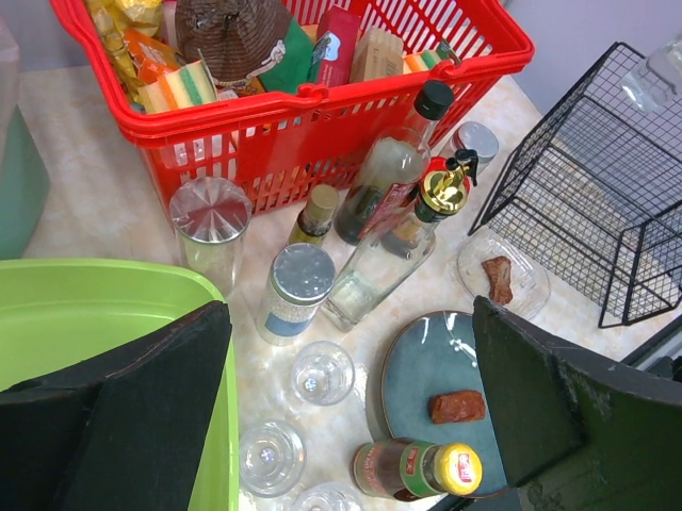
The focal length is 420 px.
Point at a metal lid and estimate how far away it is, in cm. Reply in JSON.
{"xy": [211, 208], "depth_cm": 36.2}
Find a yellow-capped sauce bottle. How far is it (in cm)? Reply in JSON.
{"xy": [401, 468], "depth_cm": 33.8}
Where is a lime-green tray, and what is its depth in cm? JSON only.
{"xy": [67, 309], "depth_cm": 42.4}
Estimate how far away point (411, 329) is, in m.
0.511
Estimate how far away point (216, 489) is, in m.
0.364
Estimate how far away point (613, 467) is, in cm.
6.8
